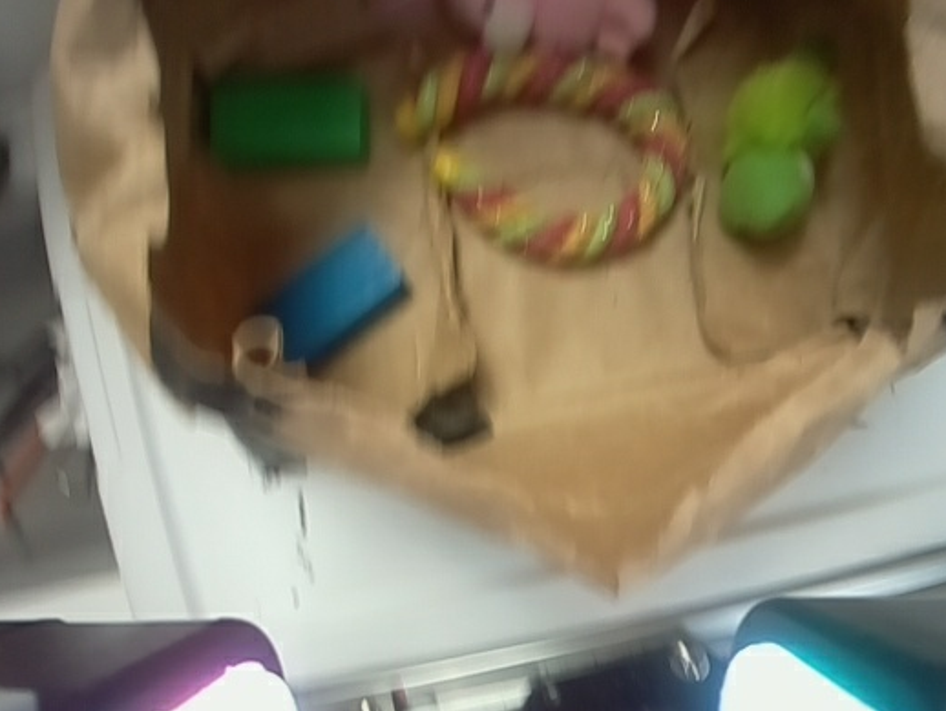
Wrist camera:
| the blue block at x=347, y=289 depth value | 27 cm. |
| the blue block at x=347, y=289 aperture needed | 4 cm. |
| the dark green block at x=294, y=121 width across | 4 cm. |
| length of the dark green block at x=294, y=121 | 7 cm. |
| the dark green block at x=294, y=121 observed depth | 26 cm. |
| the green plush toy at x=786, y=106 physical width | 4 cm. |
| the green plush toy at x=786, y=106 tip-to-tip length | 7 cm. |
